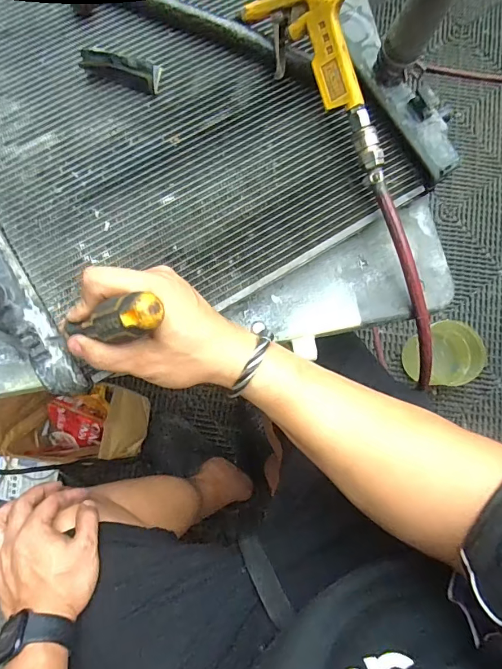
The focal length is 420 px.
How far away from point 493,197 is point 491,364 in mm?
460

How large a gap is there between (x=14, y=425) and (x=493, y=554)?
33.02 inches

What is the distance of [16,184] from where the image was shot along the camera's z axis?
39.5cm

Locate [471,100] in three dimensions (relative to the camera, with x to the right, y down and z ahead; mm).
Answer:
(604, -642, 1139)

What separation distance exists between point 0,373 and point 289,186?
33.2cm

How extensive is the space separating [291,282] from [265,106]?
0.582ft

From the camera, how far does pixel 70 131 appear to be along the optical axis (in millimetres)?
406

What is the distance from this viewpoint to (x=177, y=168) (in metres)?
0.405

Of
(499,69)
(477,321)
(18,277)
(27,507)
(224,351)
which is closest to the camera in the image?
(224,351)

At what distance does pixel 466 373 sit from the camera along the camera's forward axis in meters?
0.939

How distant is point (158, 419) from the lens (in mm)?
952

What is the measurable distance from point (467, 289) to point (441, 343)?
0.691 feet

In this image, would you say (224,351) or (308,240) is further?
(308,240)

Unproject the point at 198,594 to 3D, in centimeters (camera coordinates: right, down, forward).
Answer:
(-5.4, 26.8, 44.2)

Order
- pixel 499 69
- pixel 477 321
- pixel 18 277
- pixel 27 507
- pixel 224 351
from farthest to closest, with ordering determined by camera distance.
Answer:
pixel 499 69 → pixel 477 321 → pixel 27 507 → pixel 18 277 → pixel 224 351

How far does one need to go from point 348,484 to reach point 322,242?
216 mm

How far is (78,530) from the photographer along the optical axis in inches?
17.66

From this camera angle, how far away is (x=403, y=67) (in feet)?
1.288

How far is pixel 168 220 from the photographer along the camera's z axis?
39.3 centimetres

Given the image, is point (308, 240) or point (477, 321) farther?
point (477, 321)

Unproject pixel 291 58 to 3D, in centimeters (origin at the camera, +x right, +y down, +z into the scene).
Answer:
(4.1, -27.4, 41.1)

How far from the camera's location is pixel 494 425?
1.026 m

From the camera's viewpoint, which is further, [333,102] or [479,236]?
[479,236]
